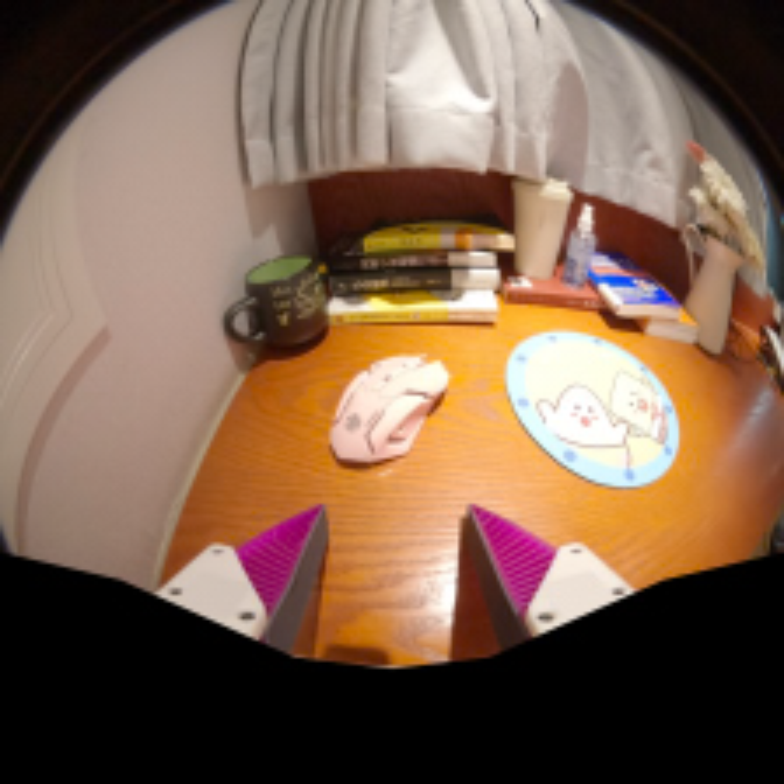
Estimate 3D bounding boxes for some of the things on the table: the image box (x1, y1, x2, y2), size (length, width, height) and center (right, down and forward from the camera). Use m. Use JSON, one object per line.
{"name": "pink computer mouse", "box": [329, 357, 448, 462], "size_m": [0.113, 0.059, 0.040], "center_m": [-0.002, 0.013, 0.252]}

